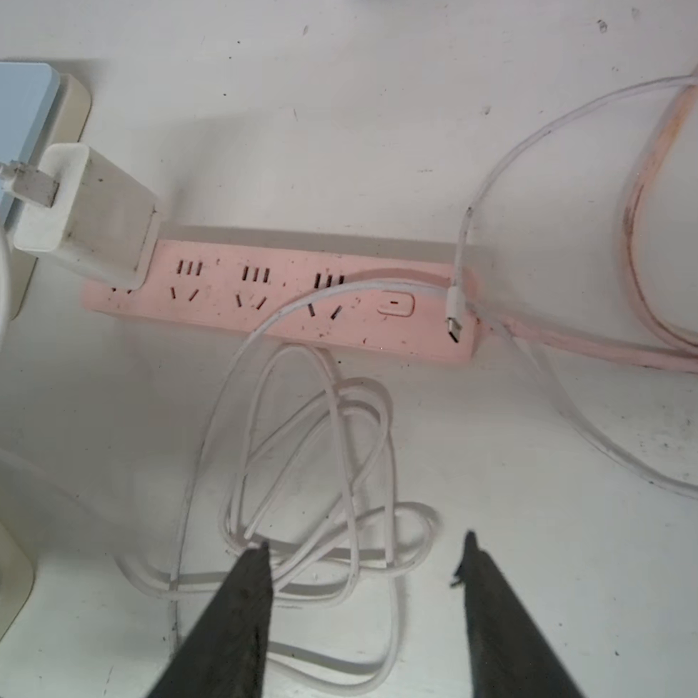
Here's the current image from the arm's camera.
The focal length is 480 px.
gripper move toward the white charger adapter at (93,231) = 13.4 cm to the left, 1.2 cm up, 16.6 cm forward
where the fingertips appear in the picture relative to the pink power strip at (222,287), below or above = below
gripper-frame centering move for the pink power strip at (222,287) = 7.6 cm to the left, 2.1 cm down
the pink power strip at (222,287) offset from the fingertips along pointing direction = 17.4 cm
